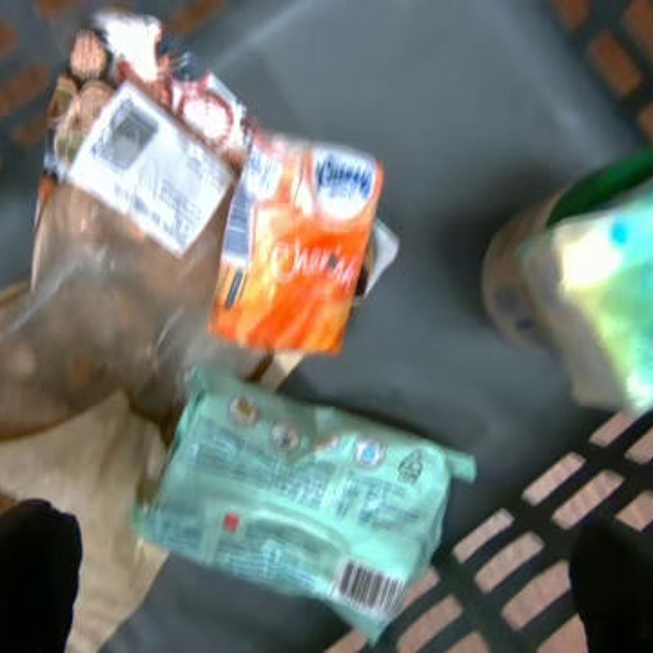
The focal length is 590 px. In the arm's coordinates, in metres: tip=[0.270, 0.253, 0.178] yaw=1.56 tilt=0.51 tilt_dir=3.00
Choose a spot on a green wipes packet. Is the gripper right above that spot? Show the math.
Green wipes packet: pixel (300, 505)
Where the gripper would land: (292, 434)
Gap right in the image ≈ 0.003 m
Gap up in the image ≈ -0.027 m
Image right, in the arm's axes = (cos(yaw), sin(yaw)) = (cos(1.56), sin(1.56)) = (0.011, 1.000)
Image up, in the arm's axes = (-sin(yaw), cos(yaw)) = (-1.000, 0.011)
Move = gap right · image right + gap up · image up = 0.003 · (0.011, 1.000) + (-0.027) · (-1.000, 0.011) = (0.027, 0.003) m
Goal = tip + move = (0.270, 0.253) + (0.027, 0.003) = (0.297, 0.256) m
Length of the move = √(0.027² + 0.003²) = 0.027 m
Lined up (within 0.02 m)? 0.027 ≥ 0.02, so no
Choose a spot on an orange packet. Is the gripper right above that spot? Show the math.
Orange packet: pixel (303, 207)
Where the gripper would land: (292, 434)
Gap right in the image ≈ 0.002 m
Gap up in the image ≈ 0.079 m
Image right, in the arm's axes = (cos(yaw), sin(yaw)) = (cos(1.56), sin(1.56)) = (0.011, 1.000)
Image up, in the arm's axes = (-sin(yaw), cos(yaw)) = (-1.000, 0.011)
Move = gap right · image right + gap up · image up = 0.002 · (0.011, 1.000) + 0.079 · (-1.000, 0.011) = (-0.079, 0.003) m
Goal = tip + move = (0.270, 0.253) + (-0.079, 0.003) = (0.191, 0.256) m
Length of the move = √((-0.079)² + 0.003²) = 0.079 m
Lined up (within 0.02 m)? 0.079 ≥ 0.02, so no
